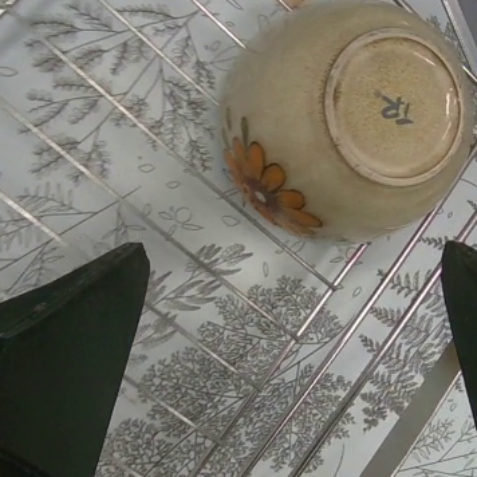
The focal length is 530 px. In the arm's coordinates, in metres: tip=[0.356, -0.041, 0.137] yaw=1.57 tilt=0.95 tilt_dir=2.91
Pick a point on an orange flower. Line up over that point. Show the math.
Orange flower: at (260, 181)
Spot straight below the gripper: (223, 235)
Error right in the picture ≈ 0.004 m
Error up in the picture ≈ 0.024 m
Picture right, in the arm's axes = (cos(yaw), sin(yaw)) = (cos(1.57), sin(1.57)) = (0.001, 1.000)
Picture up, in the arm's axes = (-sin(yaw), cos(yaw)) = (-1.000, 0.001)
Move = error right * picture right + error up * picture up = 0.004 * (0.001, 1.000) + 0.024 * (-1.000, 0.001) = (-0.024, 0.004) m
New position = tip + move = (0.356, -0.041) + (-0.024, 0.004) = (0.332, -0.037) m
Distance to move = sqrt((-0.024)^2 + 0.004^2) = 0.024 m
Already lined up (within 0.02 m)? 0.024 >= 0.02, so no
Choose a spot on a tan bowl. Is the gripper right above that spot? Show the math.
Tan bowl: at (346, 107)
Spot straight below the gripper: (223, 235)
Error right in the picture ≈ 0.030 m
Error up in the picture ≈ 0.050 m
Picture right, in the arm's axes = (cos(yaw), sin(yaw)) = (cos(1.57), sin(1.57)) = (0.001, 1.000)
Picture up, in the arm's axes = (-sin(yaw), cos(yaw)) = (-1.000, 0.001)
Move = error right * picture right + error up * picture up = 0.030 * (0.001, 1.000) + 0.050 * (-1.000, 0.001) = (-0.050, 0.030) m
New position = tip + move = (0.356, -0.041) + (-0.050, 0.030) = (0.306, -0.011) m
Distance to move = sqrt((-0.050)^2 + 0.030^2) = 0.058 m
Lined up (within 0.02 m)? 0.058 >= 0.02, so no
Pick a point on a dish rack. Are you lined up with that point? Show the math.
Dish rack: at (16, 168)
Spot straight below the gripper: (223, 235)
Error right in the picture ≈ -0.096 m
Error up in the picture ≈ 0.032 m
Picture right, in the arm's axes = (cos(yaw), sin(yaw)) = (cos(1.57), sin(1.57)) = (0.001, 1.000)
Picture up, in the arm's axes = (-sin(yaw), cos(yaw)) = (-1.000, 0.001)
Move = error right * picture right + error up * picture up = -0.096 * (0.001, 1.000) + 0.032 * (-1.000, 0.001) = (-0.032, -0.096) m
New position = tip + move = (0.356, -0.041) + (-0.032, -0.096) = (0.324, -0.137) m
Distance to move = sqrt((-0.032)^2 + (-0.096)^2) = 0.101 m
Lined up (within 0.02 m)? 0.101 >= 0.02, so no
